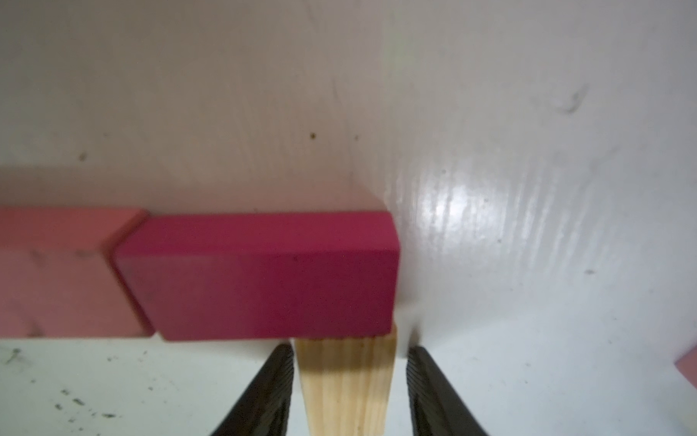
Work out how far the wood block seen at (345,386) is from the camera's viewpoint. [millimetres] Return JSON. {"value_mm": 82}
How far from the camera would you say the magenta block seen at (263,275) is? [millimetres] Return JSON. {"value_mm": 56}
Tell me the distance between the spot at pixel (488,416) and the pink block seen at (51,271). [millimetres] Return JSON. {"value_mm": 171}
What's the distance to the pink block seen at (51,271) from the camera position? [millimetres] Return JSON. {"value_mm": 54}
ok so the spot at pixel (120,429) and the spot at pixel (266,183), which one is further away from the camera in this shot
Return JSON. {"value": "spot at pixel (120,429)"}
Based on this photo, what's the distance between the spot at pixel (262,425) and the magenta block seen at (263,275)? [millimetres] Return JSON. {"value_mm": 39}
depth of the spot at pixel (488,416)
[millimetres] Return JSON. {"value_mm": 128}
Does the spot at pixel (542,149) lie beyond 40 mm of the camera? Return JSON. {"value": true}
